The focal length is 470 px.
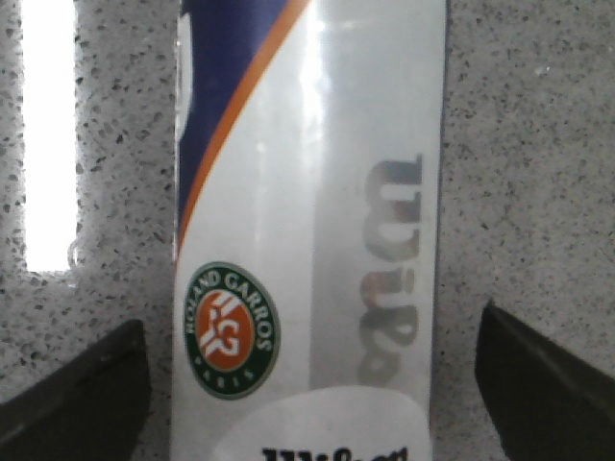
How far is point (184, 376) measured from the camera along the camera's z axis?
0.299 feet

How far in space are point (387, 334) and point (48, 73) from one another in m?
0.131

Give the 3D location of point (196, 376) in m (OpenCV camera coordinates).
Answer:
(-0.020, 0.029, 0.089)

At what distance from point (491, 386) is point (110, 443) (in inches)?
3.23

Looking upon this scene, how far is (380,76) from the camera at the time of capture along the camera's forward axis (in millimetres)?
84

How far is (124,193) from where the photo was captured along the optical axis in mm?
156

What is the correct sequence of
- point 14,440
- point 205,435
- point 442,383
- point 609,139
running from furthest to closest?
1. point 609,139
2. point 442,383
3. point 205,435
4. point 14,440

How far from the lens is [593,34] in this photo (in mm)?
210

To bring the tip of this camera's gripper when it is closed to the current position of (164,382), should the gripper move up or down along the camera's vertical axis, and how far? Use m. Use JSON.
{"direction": "down", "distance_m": 0.024}

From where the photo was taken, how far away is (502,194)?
199 mm

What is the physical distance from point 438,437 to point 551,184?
0.117 m

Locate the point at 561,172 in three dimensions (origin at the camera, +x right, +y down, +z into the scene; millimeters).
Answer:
(112, -20, 208)

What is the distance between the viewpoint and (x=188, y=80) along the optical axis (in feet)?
0.289

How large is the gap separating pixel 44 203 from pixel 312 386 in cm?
11.1

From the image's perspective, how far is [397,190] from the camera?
3.41 inches

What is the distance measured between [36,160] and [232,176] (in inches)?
3.78

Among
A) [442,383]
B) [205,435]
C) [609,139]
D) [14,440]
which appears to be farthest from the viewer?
[609,139]

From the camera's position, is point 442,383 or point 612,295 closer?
point 442,383

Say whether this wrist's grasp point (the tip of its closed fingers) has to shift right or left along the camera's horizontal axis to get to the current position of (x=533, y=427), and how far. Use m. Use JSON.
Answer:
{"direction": "right", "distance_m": 0.041}

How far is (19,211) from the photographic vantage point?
0.483ft

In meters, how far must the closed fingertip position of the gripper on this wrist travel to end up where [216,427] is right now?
0.035

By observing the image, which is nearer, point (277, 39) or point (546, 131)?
point (277, 39)

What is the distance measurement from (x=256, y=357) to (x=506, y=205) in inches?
5.99

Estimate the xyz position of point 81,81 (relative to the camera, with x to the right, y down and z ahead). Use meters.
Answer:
(-0.070, -0.044, 0.151)

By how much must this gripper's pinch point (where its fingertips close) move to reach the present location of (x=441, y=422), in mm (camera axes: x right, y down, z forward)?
(53, 51, 79)

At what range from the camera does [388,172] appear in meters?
0.086

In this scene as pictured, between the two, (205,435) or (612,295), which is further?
(612,295)
